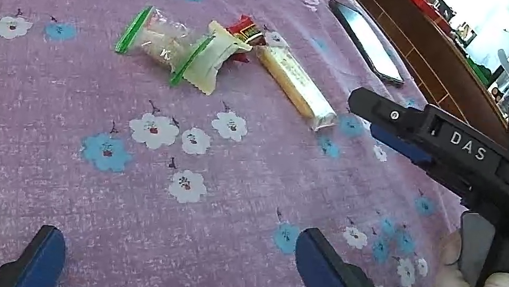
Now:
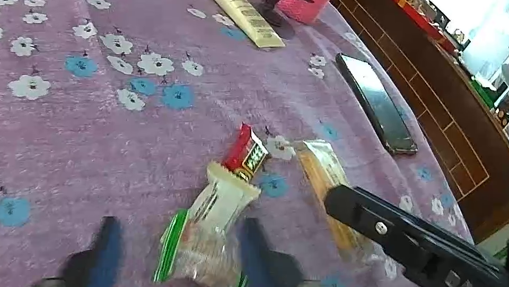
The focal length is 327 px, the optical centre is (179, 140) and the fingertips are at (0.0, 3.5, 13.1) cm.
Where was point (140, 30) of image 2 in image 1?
out of view
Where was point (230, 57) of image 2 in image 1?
out of view
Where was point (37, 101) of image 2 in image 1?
out of view
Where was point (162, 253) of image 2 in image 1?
[177, 71]
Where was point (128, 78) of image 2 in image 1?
out of view
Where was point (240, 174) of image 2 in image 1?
[238, 36]
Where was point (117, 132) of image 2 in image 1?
[145, 2]
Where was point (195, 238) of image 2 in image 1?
[197, 65]
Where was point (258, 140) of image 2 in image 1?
[256, 28]
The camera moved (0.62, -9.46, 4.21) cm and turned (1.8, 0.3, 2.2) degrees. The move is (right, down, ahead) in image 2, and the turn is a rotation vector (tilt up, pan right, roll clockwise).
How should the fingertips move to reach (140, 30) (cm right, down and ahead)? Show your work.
In image 1: out of view, so can't triangulate
Depth by eye: about 27.8 cm
Right of the camera: about -3.5 cm
Down from the camera: about -9.7 cm
From the fingertips = (right, down, depth) - fingertips = (-3.5, -9.7, 27.8) - (0.0, 3.5, 13.1) = (-3.5, -13.2, 14.7) cm
Would the fingertips close on that exact spot? no
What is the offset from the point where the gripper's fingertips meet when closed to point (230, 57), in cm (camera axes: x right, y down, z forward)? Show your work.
In image 1: out of view, so can't triangulate
Depth by eye: about 30.6 cm
Right of the camera: about 4.9 cm
Down from the camera: about -8.0 cm
From the fingertips = (right, down, depth) - fingertips = (4.9, -8.0, 30.6) - (0.0, 3.5, 13.1) = (4.9, -11.5, 17.5) cm
Would the fingertips close on that exact spot? no
